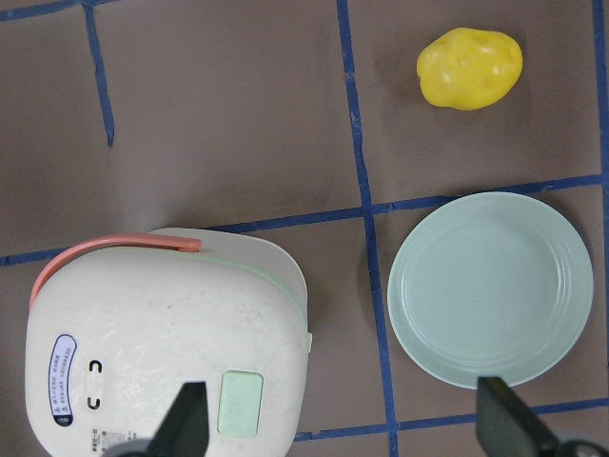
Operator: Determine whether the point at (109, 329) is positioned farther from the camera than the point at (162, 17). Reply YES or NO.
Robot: NO
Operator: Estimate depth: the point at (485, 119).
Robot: Approximately 17.0 inches.
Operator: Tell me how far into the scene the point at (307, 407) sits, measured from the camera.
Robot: About 18.9 inches.
